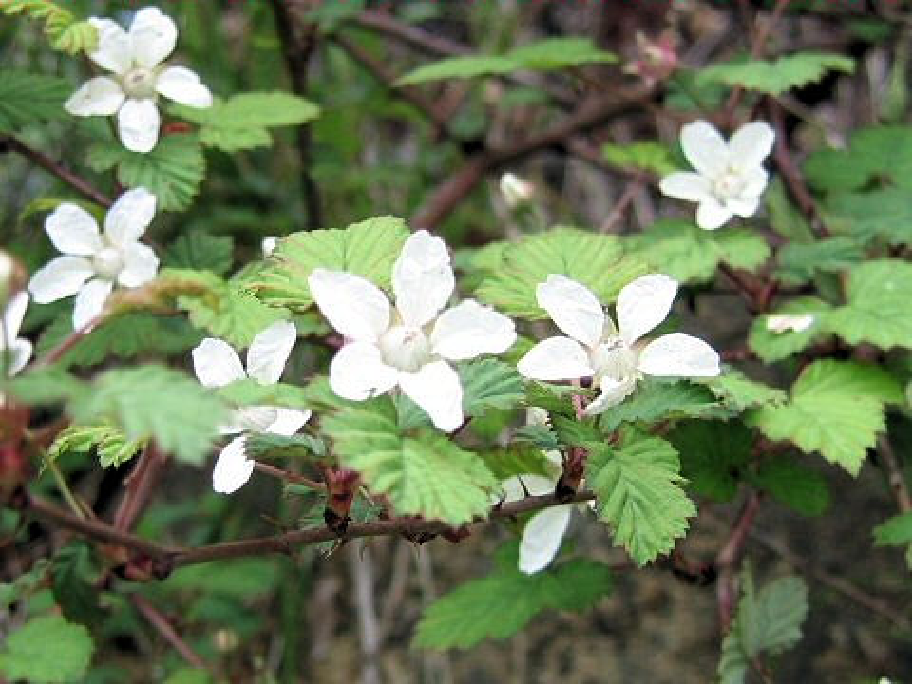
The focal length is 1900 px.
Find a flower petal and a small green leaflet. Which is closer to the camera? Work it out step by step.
Flower petal: pixel (422, 278), depth ~ 27.0 cm
Small green leaflet: pixel (513, 61), depth ~ 39.7 cm
Comparison: 27.0 < 39.7
Closer to the camera: flower petal
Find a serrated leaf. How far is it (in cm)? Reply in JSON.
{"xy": [510, 601], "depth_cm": 34.7}
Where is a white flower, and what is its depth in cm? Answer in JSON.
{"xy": [407, 331], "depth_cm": 27.0}
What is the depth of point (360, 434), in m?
0.256
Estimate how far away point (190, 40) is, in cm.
47.8
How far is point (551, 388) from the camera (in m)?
0.281
